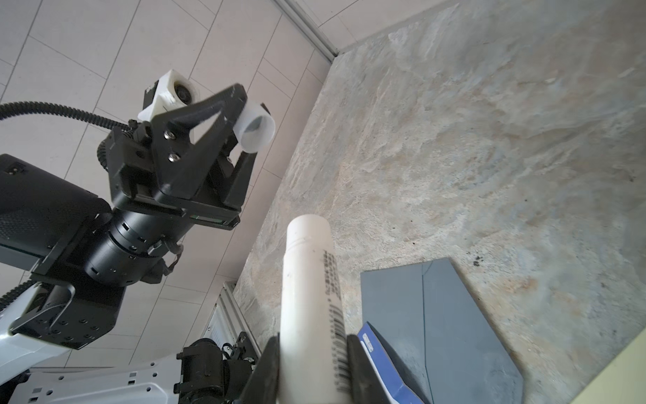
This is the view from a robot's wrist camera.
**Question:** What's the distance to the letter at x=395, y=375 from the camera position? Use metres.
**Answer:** Approximately 0.271 metres.

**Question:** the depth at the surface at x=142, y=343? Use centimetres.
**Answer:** Approximately 61.2 centimetres.

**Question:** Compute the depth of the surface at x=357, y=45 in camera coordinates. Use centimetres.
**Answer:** Approximately 66.0 centimetres.

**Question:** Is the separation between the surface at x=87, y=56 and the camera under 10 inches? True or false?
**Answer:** False.

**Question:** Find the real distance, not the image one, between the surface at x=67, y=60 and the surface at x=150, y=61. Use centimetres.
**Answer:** Approximately 14.2 centimetres.

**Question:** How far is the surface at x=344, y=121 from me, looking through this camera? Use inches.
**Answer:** Approximately 22.1 inches.

